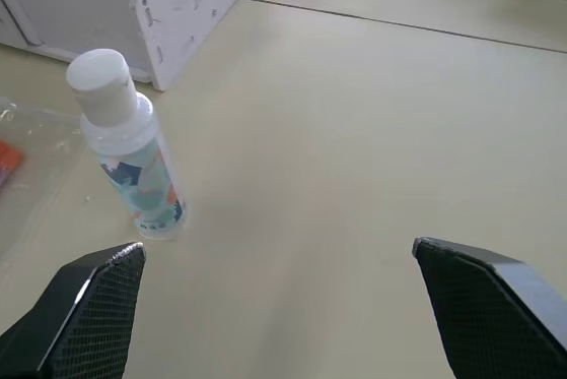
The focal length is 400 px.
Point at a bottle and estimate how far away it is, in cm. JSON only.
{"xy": [119, 125], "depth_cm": 15.6}
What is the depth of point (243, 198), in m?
0.231
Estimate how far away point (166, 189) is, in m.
0.191
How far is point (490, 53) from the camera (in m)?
0.283
